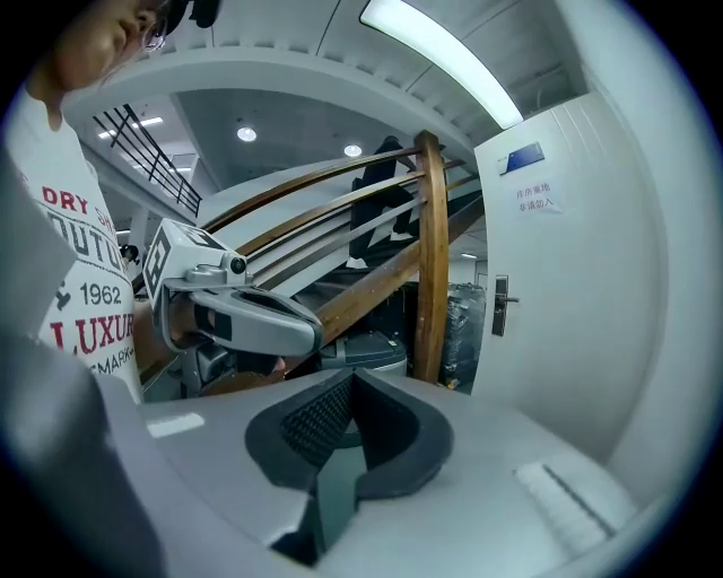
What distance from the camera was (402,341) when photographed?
71.21 inches

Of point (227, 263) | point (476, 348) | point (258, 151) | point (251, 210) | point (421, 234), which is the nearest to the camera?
point (227, 263)

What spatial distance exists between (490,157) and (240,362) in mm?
1452

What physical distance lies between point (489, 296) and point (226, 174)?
10.553ft

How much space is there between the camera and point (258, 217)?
80.25 inches

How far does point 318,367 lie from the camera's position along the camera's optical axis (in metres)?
0.872

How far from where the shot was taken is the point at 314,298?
5.480 feet

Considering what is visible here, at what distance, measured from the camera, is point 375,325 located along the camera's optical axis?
5.620 ft

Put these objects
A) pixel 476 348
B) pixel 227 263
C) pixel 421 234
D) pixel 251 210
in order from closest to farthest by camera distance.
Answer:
pixel 227 263 → pixel 251 210 → pixel 421 234 → pixel 476 348

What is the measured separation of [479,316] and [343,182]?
2655 mm

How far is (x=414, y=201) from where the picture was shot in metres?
1.101

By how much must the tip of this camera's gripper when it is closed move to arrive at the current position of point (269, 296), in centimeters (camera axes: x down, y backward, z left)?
(-4.3, -4.9, 8.1)

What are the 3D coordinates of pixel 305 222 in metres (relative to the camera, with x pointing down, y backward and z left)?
(-0.314, -0.798, 0.268)

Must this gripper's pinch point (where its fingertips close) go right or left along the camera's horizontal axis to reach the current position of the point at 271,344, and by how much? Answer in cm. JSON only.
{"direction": "left", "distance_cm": 5.3}

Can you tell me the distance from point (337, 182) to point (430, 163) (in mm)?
1742

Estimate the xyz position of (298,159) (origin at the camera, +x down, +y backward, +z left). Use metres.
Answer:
(-1.818, -2.047, 0.871)

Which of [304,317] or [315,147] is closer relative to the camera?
[304,317]

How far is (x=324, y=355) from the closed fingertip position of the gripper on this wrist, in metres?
0.873

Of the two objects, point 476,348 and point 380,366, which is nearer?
point 380,366

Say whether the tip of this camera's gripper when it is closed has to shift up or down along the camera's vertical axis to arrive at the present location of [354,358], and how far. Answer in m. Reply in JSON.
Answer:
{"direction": "down", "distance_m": 0.345}

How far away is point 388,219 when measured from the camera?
1008 millimetres

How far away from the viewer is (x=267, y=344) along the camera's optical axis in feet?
0.344

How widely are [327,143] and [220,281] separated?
2.865 meters

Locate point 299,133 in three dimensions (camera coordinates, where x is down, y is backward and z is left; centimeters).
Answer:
(-211.6, -182.7, 82.5)

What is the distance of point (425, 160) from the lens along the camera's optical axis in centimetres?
113.2

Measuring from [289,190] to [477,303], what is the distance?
6.150 ft

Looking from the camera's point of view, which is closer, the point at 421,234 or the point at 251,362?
the point at 251,362
